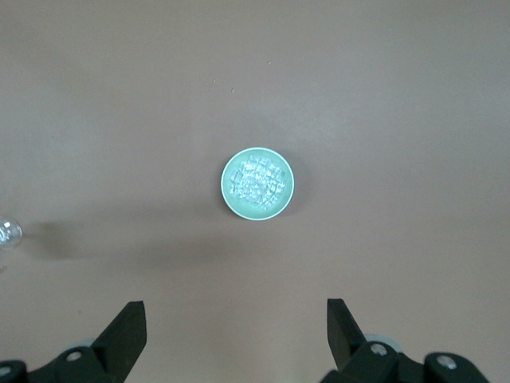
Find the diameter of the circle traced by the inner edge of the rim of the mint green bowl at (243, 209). About 12.7 cm
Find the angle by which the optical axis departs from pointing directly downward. About 7 degrees
